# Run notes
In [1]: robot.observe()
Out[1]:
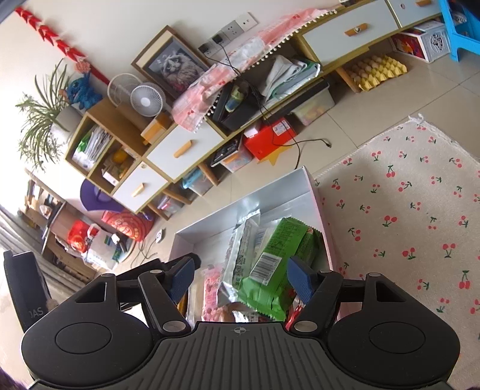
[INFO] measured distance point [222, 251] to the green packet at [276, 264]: 156 mm
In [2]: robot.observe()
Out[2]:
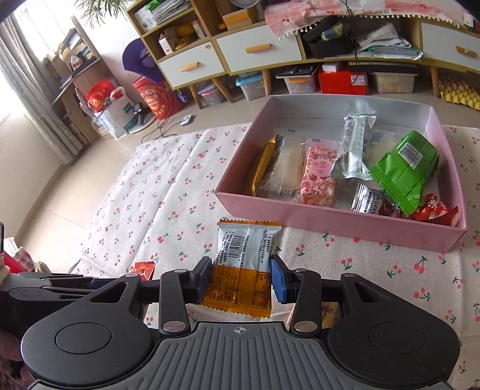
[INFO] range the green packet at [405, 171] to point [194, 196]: 261 mm
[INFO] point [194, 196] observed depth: 311 mm
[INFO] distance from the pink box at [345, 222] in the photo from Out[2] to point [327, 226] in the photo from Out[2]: 22 mm
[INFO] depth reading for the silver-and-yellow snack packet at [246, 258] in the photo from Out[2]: 129 mm
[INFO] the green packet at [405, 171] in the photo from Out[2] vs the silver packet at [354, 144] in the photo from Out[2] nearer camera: The green packet
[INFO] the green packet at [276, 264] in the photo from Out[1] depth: 204 mm
